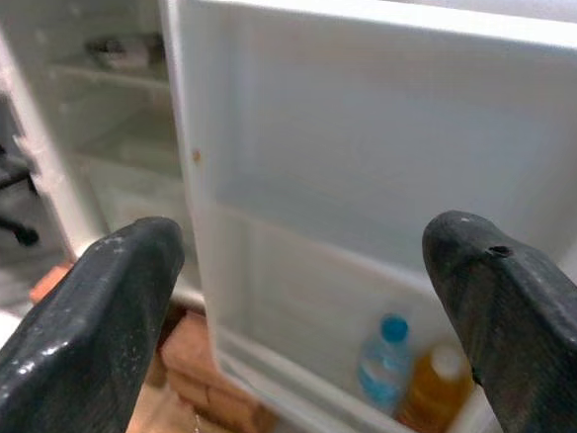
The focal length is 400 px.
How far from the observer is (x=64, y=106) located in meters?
0.753

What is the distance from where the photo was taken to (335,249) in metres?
0.399

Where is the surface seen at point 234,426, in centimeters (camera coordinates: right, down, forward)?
(-11.4, 44.3, 84.1)

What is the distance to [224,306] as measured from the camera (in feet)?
1.854

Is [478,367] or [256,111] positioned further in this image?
[256,111]

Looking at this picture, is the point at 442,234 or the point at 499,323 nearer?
the point at 499,323

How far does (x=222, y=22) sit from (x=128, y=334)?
330 mm

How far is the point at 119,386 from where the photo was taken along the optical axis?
0.221 feet

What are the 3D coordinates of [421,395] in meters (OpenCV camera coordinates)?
(0.159, 0.214, 0.479)

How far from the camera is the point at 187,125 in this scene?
14.89 inches

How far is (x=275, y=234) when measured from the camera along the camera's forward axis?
437mm

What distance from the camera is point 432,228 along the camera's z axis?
0.101 m

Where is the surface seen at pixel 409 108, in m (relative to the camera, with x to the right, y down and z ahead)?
(0.098, -0.088, 0.324)

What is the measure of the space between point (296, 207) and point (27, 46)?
568 millimetres

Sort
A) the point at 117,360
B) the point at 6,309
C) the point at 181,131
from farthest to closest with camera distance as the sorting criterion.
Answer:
the point at 6,309 → the point at 181,131 → the point at 117,360

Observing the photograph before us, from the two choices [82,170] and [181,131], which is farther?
[82,170]

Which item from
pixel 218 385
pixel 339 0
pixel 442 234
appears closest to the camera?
pixel 442 234

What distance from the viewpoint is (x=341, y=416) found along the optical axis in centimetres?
53.0

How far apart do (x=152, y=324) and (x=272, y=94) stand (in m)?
0.344

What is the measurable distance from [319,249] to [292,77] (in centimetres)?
17.2

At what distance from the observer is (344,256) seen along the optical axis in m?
0.396

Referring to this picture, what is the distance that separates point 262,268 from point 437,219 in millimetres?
454

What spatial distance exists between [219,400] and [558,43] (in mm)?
805
